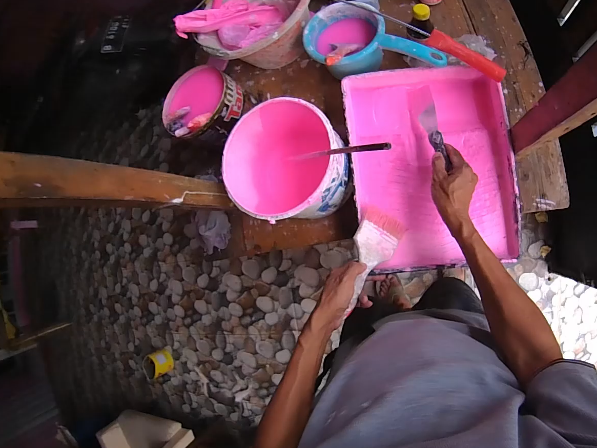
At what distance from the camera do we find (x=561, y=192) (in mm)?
450

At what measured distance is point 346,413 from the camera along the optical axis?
0.278 metres

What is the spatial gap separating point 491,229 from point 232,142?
0.454 m

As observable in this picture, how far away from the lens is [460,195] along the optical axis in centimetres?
39.7

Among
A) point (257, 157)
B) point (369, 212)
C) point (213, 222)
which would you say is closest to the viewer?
point (369, 212)

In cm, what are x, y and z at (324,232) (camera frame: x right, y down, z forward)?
(5.2, 1.7, 61.4)

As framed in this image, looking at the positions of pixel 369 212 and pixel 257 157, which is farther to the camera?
pixel 257 157

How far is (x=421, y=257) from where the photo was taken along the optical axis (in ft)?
1.638

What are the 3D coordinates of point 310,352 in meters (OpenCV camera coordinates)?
(0.011, 0.171, 0.400)

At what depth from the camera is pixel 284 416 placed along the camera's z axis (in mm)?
353

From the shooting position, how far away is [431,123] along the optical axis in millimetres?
472

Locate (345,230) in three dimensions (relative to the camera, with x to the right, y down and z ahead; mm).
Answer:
(90, 13, 606)

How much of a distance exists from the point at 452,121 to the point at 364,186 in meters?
0.202

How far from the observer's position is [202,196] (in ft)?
1.725

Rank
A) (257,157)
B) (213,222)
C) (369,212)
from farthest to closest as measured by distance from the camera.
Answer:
1. (213,222)
2. (257,157)
3. (369,212)

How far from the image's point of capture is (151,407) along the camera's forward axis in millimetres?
1896

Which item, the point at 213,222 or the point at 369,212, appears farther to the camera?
the point at 213,222

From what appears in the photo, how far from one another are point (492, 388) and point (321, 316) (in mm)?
242

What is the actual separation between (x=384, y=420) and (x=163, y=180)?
0.422m

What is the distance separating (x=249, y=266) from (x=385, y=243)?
108.1cm

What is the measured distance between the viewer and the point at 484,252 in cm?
35.6

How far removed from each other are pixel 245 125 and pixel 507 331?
0.475 metres
